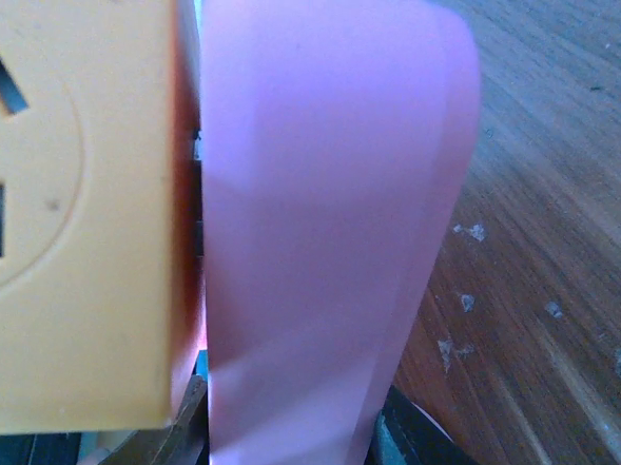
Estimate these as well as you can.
* **three-part gripper move to the socket at (71, 104):** 2.3 centimetres to the left / 6.7 centimetres up / 2.6 centimetres back.
